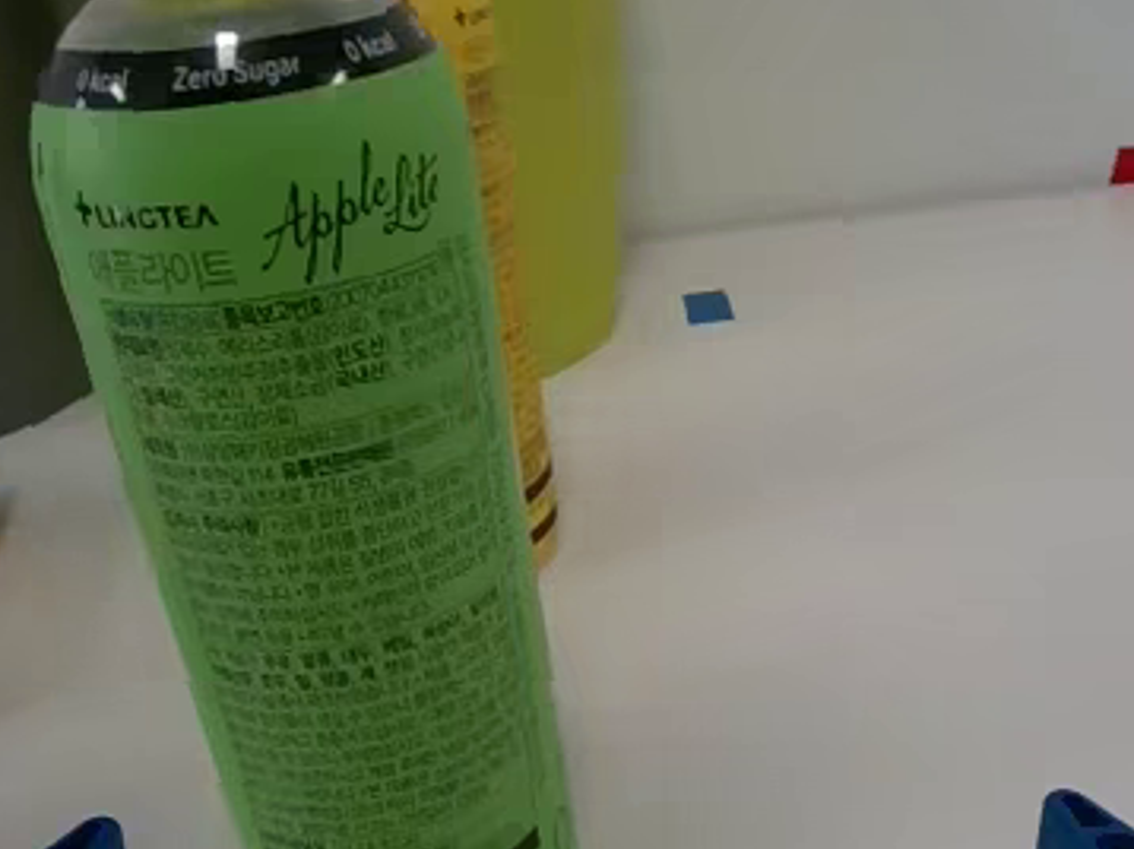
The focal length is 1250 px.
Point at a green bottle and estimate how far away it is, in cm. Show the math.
Position in the image: (305, 388)
Edges: (90, 367), (496, 300)
Apparent size = √((496 - 90)² + (367 - 300)²) = 411 px
True size ≈ 5.9 cm
Depth = focal length × true size / apparent size = 1250 × 5.9 / 411 = 17.9 cm
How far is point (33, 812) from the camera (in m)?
0.285
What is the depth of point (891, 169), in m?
0.608
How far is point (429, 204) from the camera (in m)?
0.170
